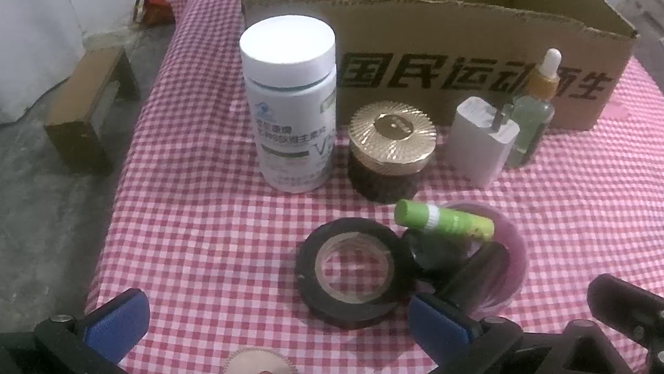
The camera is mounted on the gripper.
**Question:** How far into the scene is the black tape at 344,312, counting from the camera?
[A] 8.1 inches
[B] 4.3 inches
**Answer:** [A]

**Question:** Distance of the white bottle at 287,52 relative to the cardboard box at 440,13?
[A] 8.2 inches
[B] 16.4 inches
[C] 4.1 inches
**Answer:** [C]

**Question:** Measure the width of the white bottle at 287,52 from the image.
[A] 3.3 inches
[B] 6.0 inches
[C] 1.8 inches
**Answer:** [C]

